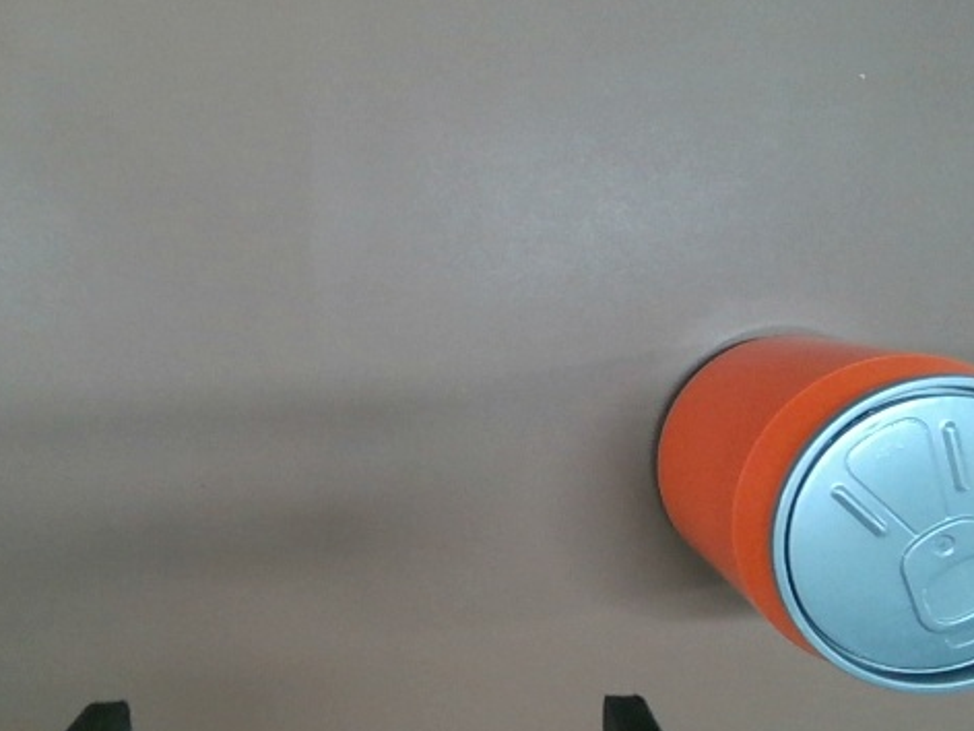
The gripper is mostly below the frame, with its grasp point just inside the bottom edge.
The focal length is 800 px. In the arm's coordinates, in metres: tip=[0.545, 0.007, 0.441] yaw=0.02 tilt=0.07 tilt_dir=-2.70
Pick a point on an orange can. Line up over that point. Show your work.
Orange can: pixel (882, 496)
Spot straight below the gripper: (440, 411)
Offset right in the picture ≈ 0.229 m
Offset up in the picture ≈ -0.018 m
Picture right, in the arm's axes = (cos(yaw), sin(yaw)) = (cos(0.02), sin(0.02)) = (1.000, 0.020)
Picture up, in the arm's axes = (-sin(yaw), cos(yaw)) = (-0.020, 1.000)
Move = offset right × picture right + offset up × picture up = 0.229 × (1.000, 0.020) + (-0.018) × (-0.020, 1.000) = (0.229, -0.013) m
Target = tip + move = (0.545, 0.007) + (0.229, -0.013) = (0.774, -0.006) m
Distance to move = √(0.229² + (-0.013)²) = 0.229 m
Already lined up (within 0.02 m)? 0.229 ≥ 0.02, so no
